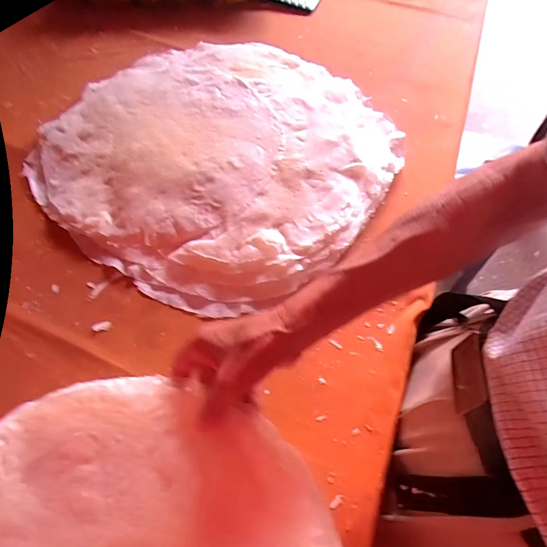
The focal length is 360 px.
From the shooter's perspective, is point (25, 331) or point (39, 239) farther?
point (39, 239)

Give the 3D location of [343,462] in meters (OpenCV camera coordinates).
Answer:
(0.074, 0.198, 0.380)

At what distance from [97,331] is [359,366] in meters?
0.321

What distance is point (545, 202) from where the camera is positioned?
0.923ft

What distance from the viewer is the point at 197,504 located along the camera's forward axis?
298 mm

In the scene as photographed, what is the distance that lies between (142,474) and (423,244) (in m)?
0.311

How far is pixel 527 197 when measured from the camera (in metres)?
0.282

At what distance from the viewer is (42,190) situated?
21.90 inches

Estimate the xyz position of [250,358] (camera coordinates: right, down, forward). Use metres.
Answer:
(-0.018, 0.068, 0.288)

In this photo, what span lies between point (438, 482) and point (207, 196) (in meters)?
0.423

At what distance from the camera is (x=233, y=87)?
638 mm

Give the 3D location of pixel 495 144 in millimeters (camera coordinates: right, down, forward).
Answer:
(754, -439, 1233)

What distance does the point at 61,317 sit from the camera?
45.8 cm

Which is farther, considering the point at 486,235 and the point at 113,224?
the point at 113,224

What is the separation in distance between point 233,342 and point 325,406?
169 mm

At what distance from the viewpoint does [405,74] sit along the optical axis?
0.746 m

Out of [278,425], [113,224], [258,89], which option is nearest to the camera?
[278,425]

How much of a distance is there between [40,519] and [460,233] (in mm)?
422

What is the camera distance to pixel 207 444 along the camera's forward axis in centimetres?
31.4

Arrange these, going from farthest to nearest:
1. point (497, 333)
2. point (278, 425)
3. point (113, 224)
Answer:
point (113, 224), point (278, 425), point (497, 333)

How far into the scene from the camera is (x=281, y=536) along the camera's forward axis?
0.280m

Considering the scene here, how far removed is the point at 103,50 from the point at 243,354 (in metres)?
0.828

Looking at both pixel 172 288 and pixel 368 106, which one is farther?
pixel 368 106
